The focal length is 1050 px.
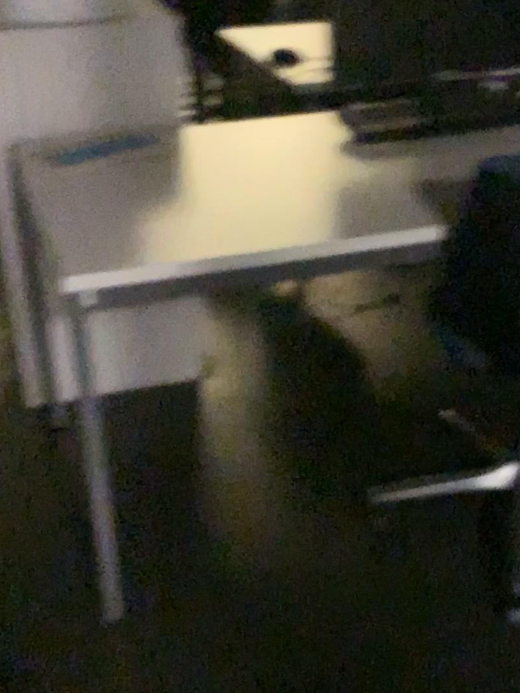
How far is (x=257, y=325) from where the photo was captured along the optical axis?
10.3ft

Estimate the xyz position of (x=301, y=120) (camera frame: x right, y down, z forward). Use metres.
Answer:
(0.10, -0.53, 2.45)

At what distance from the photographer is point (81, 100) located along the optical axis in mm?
2468

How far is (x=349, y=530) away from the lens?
7.44 ft

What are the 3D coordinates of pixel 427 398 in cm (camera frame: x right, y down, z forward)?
(44, 14, 273)

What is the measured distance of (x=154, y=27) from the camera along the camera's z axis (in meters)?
2.46

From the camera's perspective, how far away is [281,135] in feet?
7.74

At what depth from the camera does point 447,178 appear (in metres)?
2.06

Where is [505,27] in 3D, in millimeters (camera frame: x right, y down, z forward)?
(570, -738, 2422)

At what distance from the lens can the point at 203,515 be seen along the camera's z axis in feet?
7.63

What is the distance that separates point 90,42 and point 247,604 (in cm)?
132

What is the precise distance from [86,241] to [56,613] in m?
0.76

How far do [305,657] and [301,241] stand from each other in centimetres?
76

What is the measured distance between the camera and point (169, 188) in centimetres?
207

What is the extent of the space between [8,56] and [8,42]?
0.03 m

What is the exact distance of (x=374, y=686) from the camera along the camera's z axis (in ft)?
6.10

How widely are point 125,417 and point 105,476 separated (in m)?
0.27
